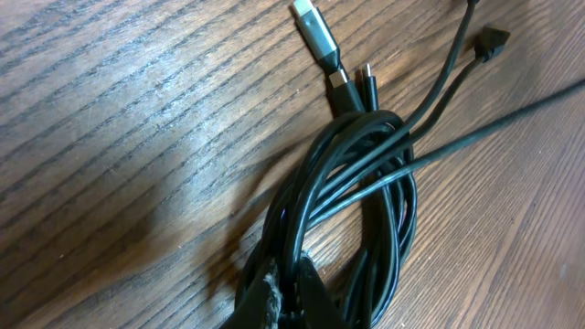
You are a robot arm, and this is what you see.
* **lens-to-surface at (456, 26) distance:** 19.6 cm.
* **closer one (the surface at (224, 210), the surface at (377, 287)):** The surface at (224, 210).
* **the surface at (201, 250) z distance from camera:** 11.8 cm.
* **spatial distance the surface at (377, 287) to the surface at (513, 111):** 18.7 cm.
